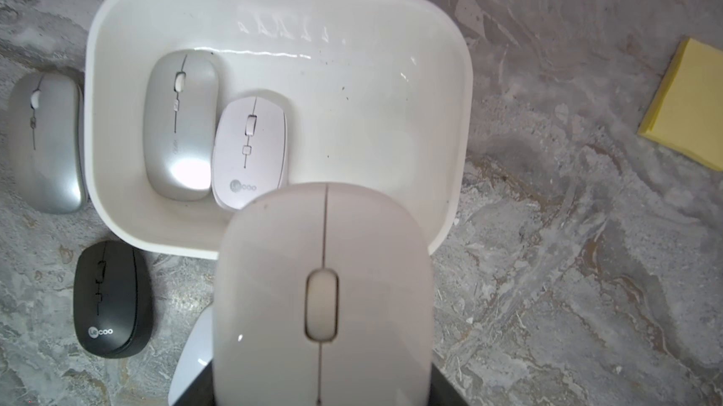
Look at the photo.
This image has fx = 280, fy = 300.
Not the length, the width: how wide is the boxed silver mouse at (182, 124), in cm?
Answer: 5.6 centimeters
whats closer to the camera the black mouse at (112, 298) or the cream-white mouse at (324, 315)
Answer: The cream-white mouse
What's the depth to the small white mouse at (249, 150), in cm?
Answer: 21.8 centimeters
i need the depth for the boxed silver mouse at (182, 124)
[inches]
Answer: 8.8 inches
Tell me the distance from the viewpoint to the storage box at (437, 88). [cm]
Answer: 20.7 centimeters
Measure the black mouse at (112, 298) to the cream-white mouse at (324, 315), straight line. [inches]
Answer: 9.8 inches
